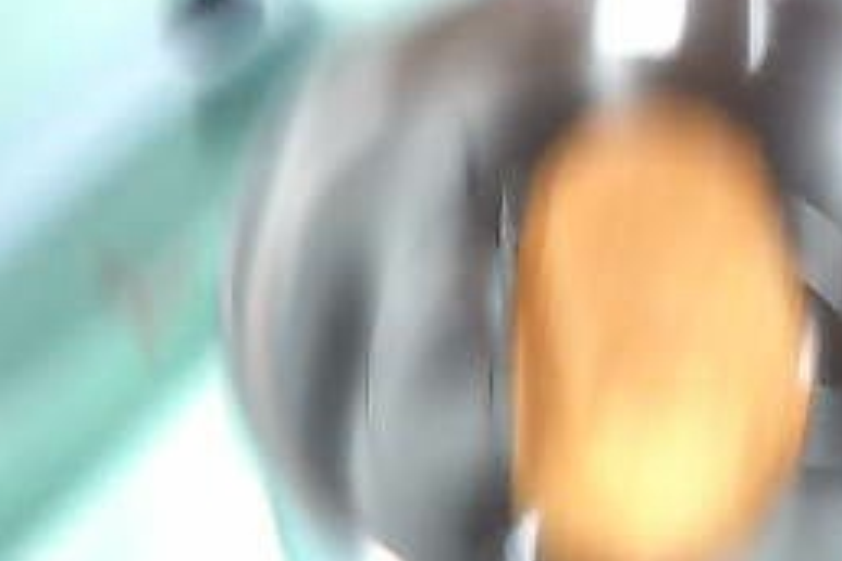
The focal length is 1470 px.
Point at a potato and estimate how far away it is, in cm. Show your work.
Position in the image: (651, 350)
Opposite edges: (514, 362), (817, 362)
Size in the image = 817 − 514 = 303 px
Actual size ≈ 5.3 cm
Depth = focal length × actual size / size in the image = 1470 × 5.3 / 303 = 25.7 cm
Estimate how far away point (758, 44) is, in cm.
28.2
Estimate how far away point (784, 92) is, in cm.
28.2
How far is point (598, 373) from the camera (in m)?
0.249
